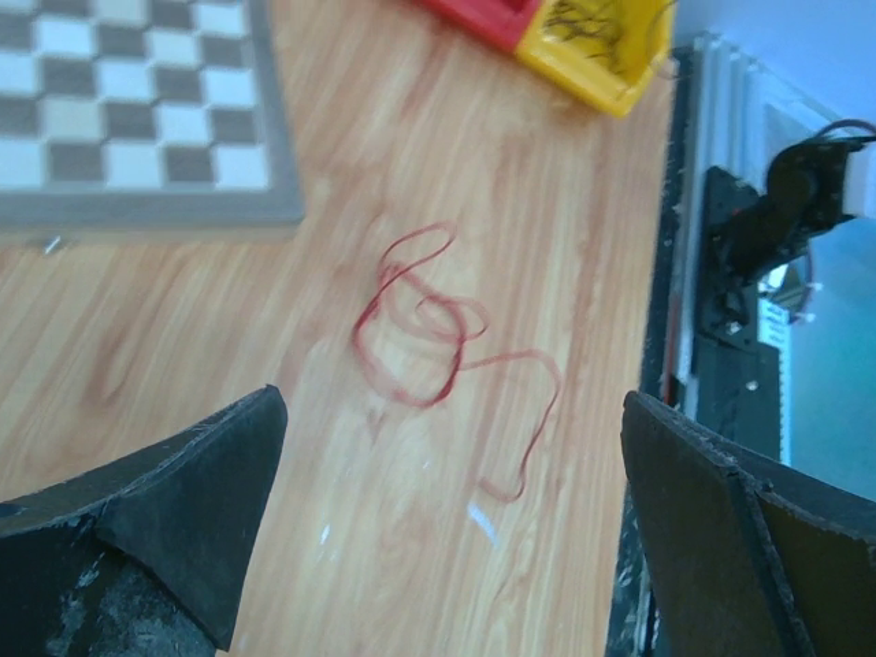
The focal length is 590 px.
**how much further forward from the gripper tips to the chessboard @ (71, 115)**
Looks like 0.242 metres.

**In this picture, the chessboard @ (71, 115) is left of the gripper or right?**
The chessboard @ (71, 115)? left.

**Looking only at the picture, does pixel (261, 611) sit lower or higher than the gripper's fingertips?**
In the picture, pixel (261, 611) appears lower than the gripper's fingertips.

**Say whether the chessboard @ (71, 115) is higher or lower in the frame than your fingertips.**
In the frame, the chessboard @ (71, 115) appears higher than the fingertips.

